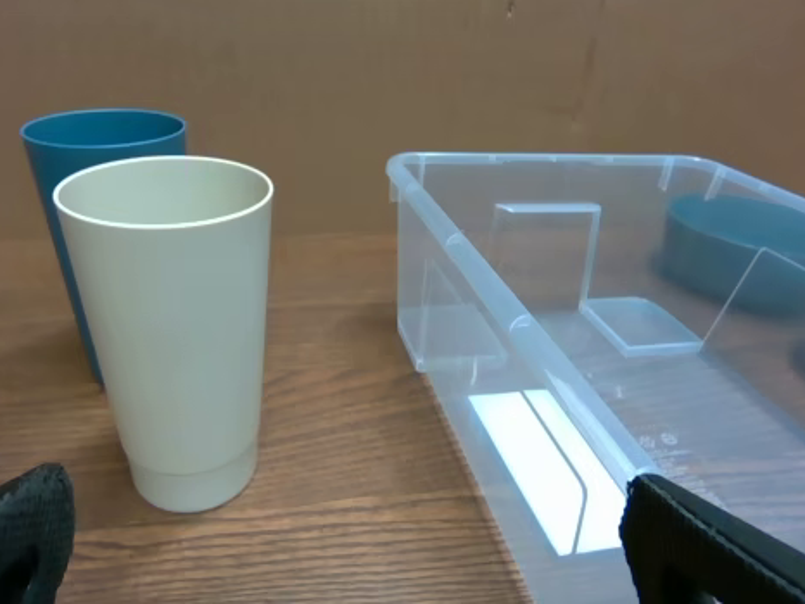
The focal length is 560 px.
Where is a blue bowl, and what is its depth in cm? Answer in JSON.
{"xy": [721, 230], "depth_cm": 43.4}
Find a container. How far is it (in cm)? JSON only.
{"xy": [610, 287], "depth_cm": 49.7}
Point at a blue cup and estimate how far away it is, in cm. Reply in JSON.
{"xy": [87, 132], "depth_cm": 34.1}
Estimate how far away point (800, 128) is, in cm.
66.4
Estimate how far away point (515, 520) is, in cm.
27.2
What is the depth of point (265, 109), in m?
0.550
